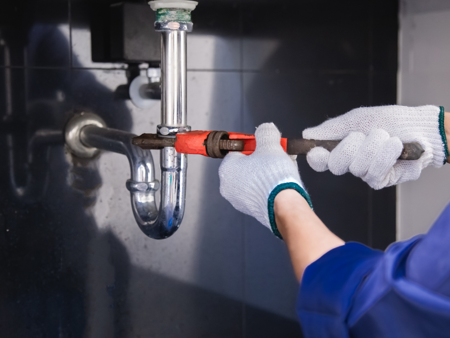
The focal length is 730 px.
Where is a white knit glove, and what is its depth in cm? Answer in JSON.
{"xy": [379, 143], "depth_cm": 85.0}
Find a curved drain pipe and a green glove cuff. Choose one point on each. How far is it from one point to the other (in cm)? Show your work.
Curved drain pipe: pixel (171, 124), depth ≈ 94.8 cm
Green glove cuff: pixel (442, 133), depth ≈ 92.4 cm
Gap across the image ≈ 34.6 cm
Depth gap = 94.8 − 92.4 = 2.4 cm
Straight-line distance = √(gap across the image² + depth gap²) = √(34.6² + 2.4²) = 34.7 cm
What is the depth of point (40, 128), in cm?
105.2
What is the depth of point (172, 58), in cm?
94.1
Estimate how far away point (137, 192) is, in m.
1.02
